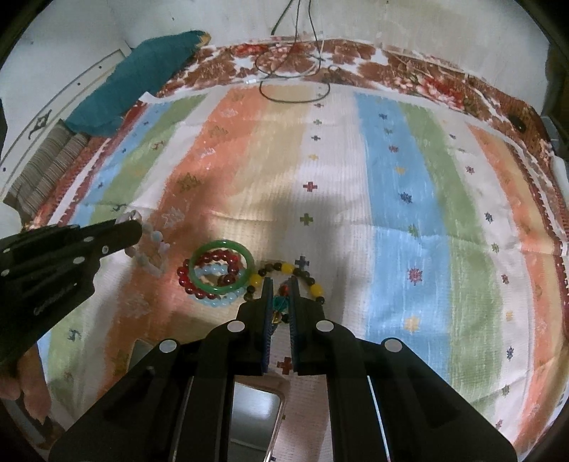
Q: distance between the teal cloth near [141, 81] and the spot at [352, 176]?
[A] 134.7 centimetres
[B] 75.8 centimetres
[B]
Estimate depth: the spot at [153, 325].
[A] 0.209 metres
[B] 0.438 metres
[A]
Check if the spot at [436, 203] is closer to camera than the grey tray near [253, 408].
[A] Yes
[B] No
[B]
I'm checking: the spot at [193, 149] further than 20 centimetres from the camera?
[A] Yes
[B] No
[A]
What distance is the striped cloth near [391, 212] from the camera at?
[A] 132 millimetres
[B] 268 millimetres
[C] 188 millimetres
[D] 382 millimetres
[B]
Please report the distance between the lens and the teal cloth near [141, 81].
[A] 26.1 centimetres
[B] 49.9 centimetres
[B]
